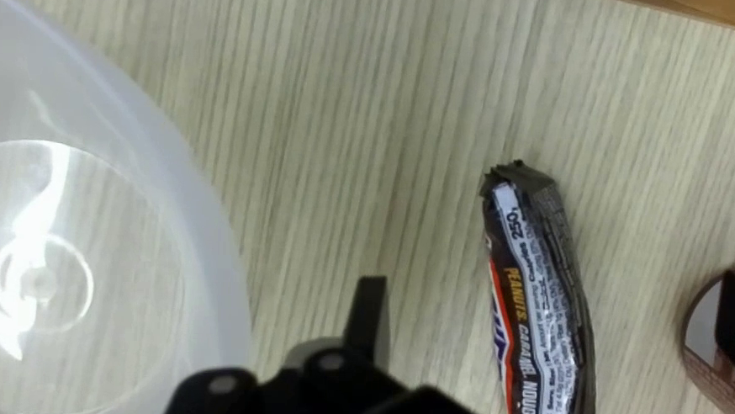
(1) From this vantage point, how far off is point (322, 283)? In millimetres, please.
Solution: 232mm or so.
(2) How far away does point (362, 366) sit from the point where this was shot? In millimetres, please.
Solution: Around 110mm.
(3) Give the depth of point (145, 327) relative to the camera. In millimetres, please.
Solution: It's 242mm away.
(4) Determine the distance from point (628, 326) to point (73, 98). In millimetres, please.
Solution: I get 216mm.
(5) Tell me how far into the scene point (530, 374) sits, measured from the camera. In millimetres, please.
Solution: About 204mm from the camera.
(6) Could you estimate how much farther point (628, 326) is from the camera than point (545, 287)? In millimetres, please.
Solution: My estimate is 29mm.
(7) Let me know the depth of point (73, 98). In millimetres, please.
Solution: Somewhere near 228mm.
